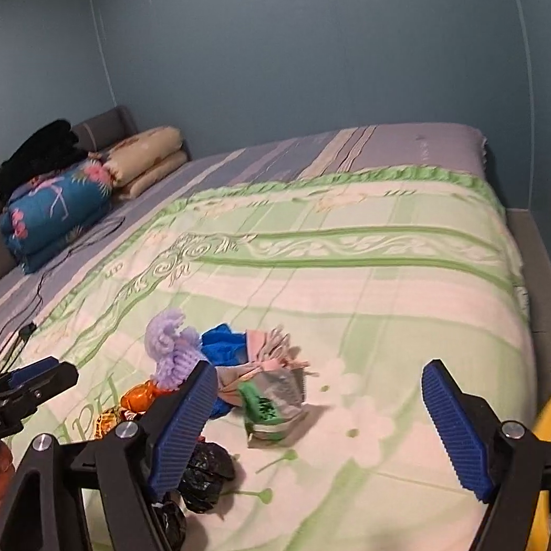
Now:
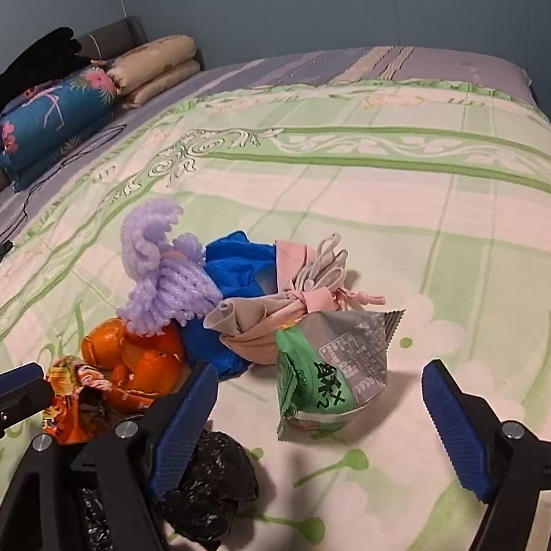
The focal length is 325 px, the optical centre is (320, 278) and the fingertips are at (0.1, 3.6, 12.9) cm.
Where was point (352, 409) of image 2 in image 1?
[282, 422]
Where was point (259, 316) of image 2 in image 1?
[234, 377]
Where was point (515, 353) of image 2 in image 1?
[394, 389]
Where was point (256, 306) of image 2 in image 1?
[232, 370]
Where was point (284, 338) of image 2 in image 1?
[243, 385]
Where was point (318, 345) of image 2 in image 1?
[262, 389]
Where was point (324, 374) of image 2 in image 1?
[262, 402]
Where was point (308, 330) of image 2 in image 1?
[256, 380]
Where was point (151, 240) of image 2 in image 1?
[168, 334]
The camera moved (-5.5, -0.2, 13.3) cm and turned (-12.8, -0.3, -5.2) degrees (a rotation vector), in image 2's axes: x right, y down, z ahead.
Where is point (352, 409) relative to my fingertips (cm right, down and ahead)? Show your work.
Match in image 1: (282, 422)
Lens distortion: too large to triangulate
Depth by eye ≈ 14.2 cm
Right of the camera ≈ 1.5 cm
Down from the camera ≈ 6.1 cm
Offset = (right, down, depth) - fingertips = (1.5, 6.1, 14.2) - (0.1, 3.6, 12.9) = (1.4, 2.5, 1.3) cm
Would the fingertips close on that exact spot? no
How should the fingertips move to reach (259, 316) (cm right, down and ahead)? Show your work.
Match in image 1: (234, 377)
Lens distortion: too large to triangulate
Depth by eye ≈ 18.7 cm
Right of the camera = (x - centre x) · depth / focal length = (259 - 320) · 18.7 / 325 = -3.5 cm
Down from the camera = (y - centre y) · depth / focal length = (316 - 278) · 18.7 / 325 = 2.2 cm
Offset = (right, down, depth) - fingertips = (-3.5, 2.2, 18.7) - (0.1, 3.6, 12.9) = (-3.6, -1.4, 5.8) cm
Would the fingertips close on that exact spot? no
